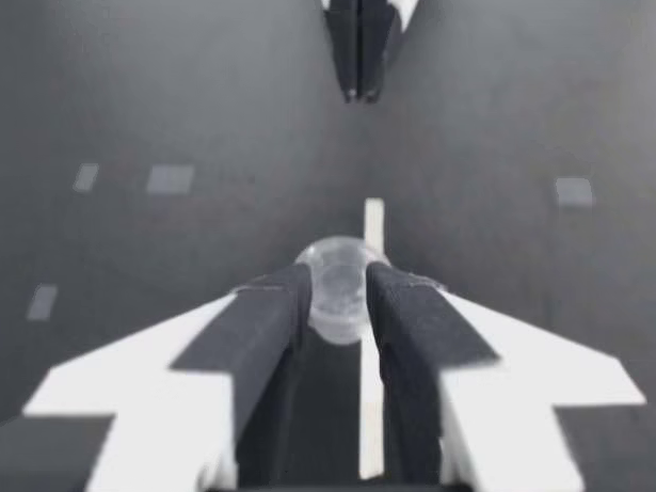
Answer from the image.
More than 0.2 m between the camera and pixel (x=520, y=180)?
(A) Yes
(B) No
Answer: A
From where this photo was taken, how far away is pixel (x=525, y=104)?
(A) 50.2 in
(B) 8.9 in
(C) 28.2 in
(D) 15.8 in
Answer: D
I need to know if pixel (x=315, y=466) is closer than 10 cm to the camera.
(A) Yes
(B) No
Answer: B
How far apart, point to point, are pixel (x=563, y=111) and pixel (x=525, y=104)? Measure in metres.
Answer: 0.023 m
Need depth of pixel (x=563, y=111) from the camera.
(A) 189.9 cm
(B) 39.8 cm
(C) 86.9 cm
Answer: B
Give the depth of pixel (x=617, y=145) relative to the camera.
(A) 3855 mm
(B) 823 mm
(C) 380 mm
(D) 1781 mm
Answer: C
